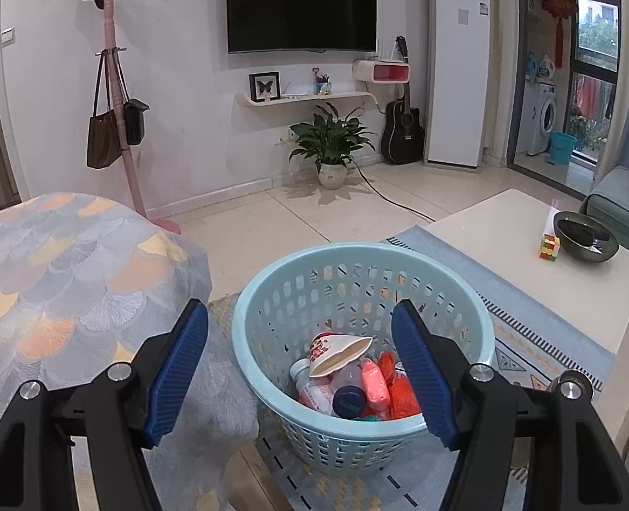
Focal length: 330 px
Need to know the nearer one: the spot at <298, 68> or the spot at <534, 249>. The spot at <534, 249>.
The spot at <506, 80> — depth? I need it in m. 2.21 m.
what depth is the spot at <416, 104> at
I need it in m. 2.52 m.
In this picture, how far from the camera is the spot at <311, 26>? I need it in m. 1.70 m.
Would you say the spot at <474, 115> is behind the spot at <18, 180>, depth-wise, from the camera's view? Yes.
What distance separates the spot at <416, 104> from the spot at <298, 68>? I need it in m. 1.17 m.
